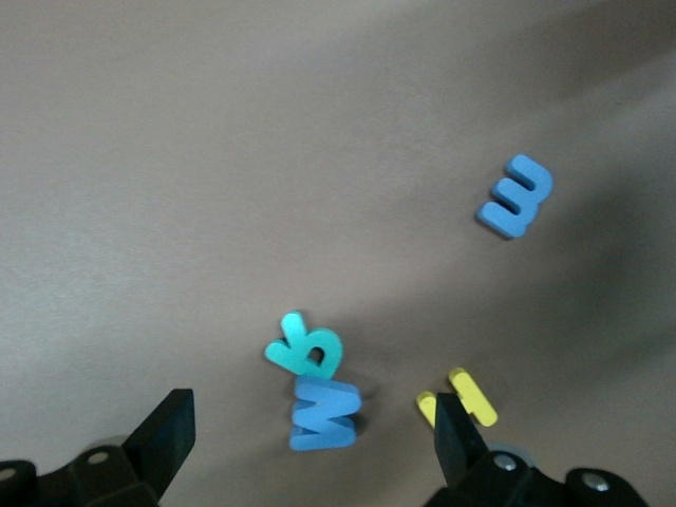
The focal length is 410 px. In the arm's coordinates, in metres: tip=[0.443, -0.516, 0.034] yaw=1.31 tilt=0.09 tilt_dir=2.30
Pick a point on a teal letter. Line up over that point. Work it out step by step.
Teal letter: pixel (304, 349)
Where the gripper would land: (316, 391)
Offset right in the image ≈ -0.006 m
Offset up in the image ≈ 0.019 m
Image right, in the arm's axes = (cos(yaw), sin(yaw)) = (cos(1.31), sin(1.31)) = (0.258, 0.966)
Image up, in the arm's axes = (-sin(yaw), cos(yaw)) = (-0.966, 0.258)
Move = offset right × image right + offset up × image up = -0.006 × (0.258, 0.966) + 0.019 × (-0.966, 0.258) = (-0.020, -0.001) m
Goal = tip + move = (0.443, -0.516) + (-0.020, -0.001) = (0.423, -0.517) m
Length of the move = √((-0.020)² + (-0.001)²) = 0.02002 m
Lined up to begin with (within 0.02 m)? 0.02002 ≥ 0.02, so no
